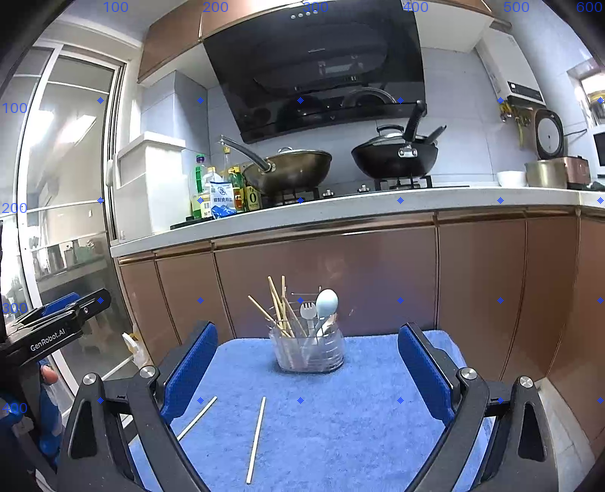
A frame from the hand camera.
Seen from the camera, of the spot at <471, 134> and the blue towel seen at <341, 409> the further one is the spot at <471, 134>.
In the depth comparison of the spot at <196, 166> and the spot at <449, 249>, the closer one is the spot at <449, 249>.
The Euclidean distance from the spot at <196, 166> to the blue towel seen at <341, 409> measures 86.9 cm.
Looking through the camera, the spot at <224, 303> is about 61.5 cm away.
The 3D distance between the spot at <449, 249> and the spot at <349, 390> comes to 37.3 cm.
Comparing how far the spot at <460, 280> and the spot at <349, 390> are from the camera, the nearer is the spot at <349, 390>.
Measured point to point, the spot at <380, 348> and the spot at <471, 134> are 107.6 cm apart.
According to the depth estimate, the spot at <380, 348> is 48.0 cm from the camera.
